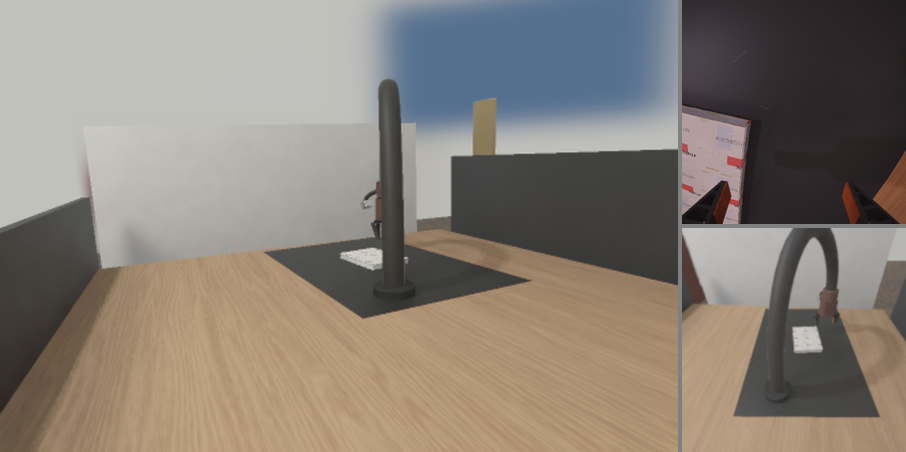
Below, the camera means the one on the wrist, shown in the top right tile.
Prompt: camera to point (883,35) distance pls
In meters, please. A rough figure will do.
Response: Roughly 0.11 meters.

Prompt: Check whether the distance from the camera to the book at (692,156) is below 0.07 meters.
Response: no

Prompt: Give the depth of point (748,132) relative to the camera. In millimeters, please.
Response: It's about 139 millimeters away.

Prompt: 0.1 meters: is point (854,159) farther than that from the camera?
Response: yes

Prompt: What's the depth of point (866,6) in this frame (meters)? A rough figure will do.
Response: I'd estimate 0.11 meters.

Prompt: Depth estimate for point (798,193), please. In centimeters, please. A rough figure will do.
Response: 16 centimeters or so.

